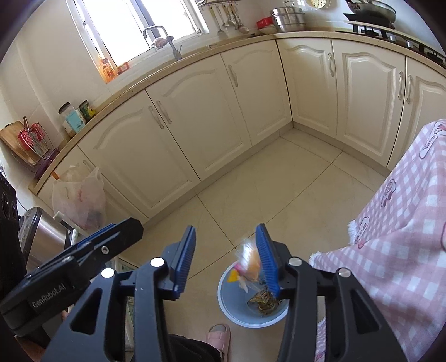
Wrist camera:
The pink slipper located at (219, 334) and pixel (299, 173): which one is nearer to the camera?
The pink slipper located at (219, 334)
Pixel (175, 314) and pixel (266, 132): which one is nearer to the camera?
Pixel (175, 314)
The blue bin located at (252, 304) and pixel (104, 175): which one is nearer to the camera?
The blue bin located at (252, 304)
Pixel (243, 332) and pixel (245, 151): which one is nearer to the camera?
Pixel (243, 332)
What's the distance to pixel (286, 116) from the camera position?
116.7 cm
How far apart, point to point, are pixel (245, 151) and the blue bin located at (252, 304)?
92.2 cm
